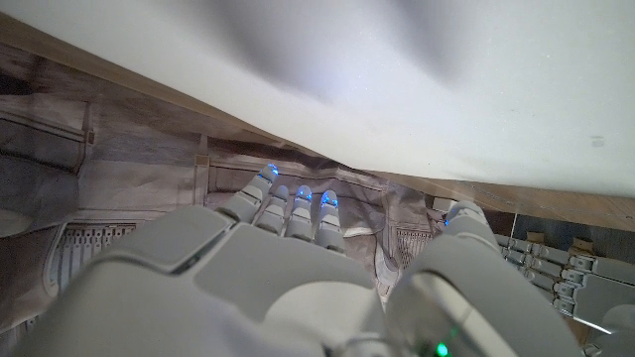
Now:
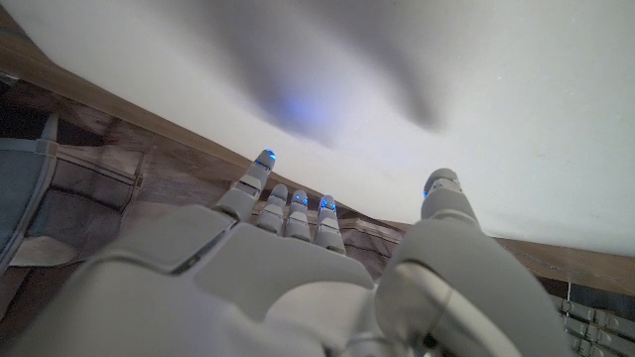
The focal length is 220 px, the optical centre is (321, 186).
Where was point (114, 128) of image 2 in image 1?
[40, 71]
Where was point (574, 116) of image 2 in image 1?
[579, 57]
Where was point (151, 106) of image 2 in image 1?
[87, 41]
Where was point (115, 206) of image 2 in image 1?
[67, 168]
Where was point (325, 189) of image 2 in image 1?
[308, 142]
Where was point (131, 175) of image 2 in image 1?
[78, 130]
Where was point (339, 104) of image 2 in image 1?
[331, 41]
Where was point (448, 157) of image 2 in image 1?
[441, 103]
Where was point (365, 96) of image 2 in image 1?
[363, 31]
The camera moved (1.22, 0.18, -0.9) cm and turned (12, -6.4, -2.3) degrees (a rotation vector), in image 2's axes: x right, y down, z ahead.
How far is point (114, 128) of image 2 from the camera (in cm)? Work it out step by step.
In image 1: (40, 71)
Lens distortion: small, but non-square pixels can throw off triangulation
Depth by eye ≈ 50.5 cm
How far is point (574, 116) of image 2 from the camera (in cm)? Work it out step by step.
In image 1: (579, 57)
Lens distortion: small, but non-square pixels can throw off triangulation
Depth by eye ≈ 11.3 cm
